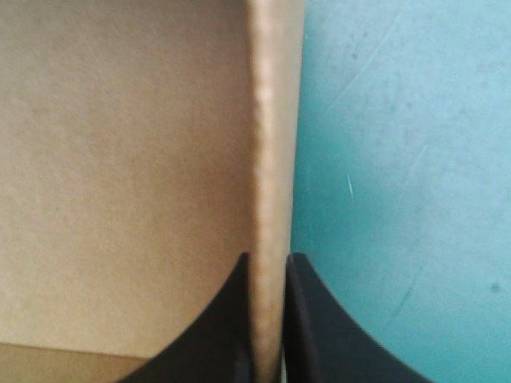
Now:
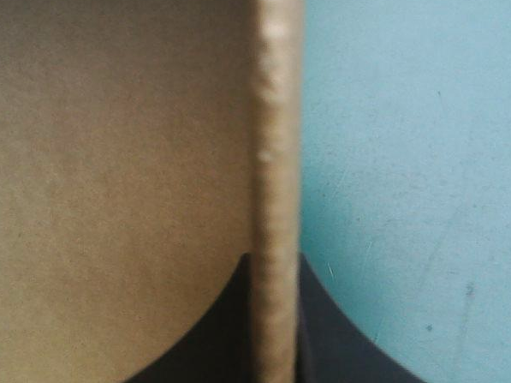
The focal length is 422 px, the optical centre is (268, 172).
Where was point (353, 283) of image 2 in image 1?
[375, 204]
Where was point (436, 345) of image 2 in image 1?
[493, 308]
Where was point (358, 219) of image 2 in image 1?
[398, 98]
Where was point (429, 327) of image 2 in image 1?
[488, 281]
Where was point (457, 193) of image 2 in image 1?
out of view
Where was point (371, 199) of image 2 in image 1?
[430, 61]
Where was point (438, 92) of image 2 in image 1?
out of view
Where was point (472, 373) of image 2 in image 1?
out of view
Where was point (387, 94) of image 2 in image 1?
out of view
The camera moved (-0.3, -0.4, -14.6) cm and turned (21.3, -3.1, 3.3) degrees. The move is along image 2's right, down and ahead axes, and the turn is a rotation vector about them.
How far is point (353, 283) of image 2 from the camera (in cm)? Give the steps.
Same point in image 1: (375, 204)
Lens distortion: small
With the camera's turn undone = (375, 204) rotated by (-21.3, 3.1, -3.3) degrees = (419, 368)
Disparity in y = 368 − 283 = 85 px
Pixels from centre = 368 − 172 = 196 px
Depth = (focal length × move down − pixels from centre × move ahead) ÷ disparity = (422 × (-0.4) − 196 × (-14.6)) ÷ 85 = (-168.8 − (-2861.6)) ÷ 85 = 2692.8 ÷ 85 = 31.7 cm
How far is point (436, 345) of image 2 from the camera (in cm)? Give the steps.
Same point in image 1: (493, 308)
Lens distortion: small
With the camera's turn undone = (493, 308) rotated by (-21.3, 3.1, -3.3) degrees = (594, 506)
Disparity in y = 506 − 345 = 161 px
Pixels from centre = 506 − 172 = 334 px
Depth = (focal length × move down − pixels from centre × move ahead) ÷ disparity = (422 × (-0.4) − 334 × (-14.6)) ÷ 161 = (-168.8 − (-4876.4)) ÷ 161 = 4707.6 ÷ 161 = 29.2 cm
